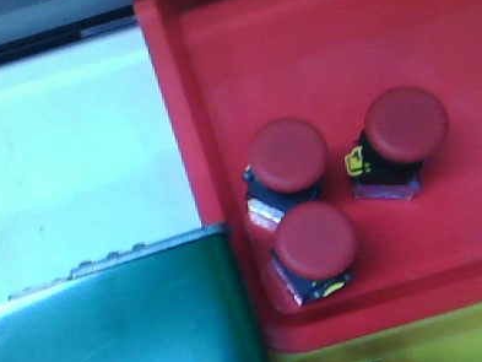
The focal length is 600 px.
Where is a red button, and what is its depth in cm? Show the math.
Position in the image: (315, 242)
Edge pixels: (275, 241), (356, 241)
Apparent span = 356 - 275 = 81 px
Physical span ≈ 3.7 cm
Depth = focal length × physical span / apparent span = 600 × 3.7 / 81 = 27.4 cm
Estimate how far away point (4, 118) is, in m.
0.393
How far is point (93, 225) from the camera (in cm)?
37.3
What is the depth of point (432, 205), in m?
0.353
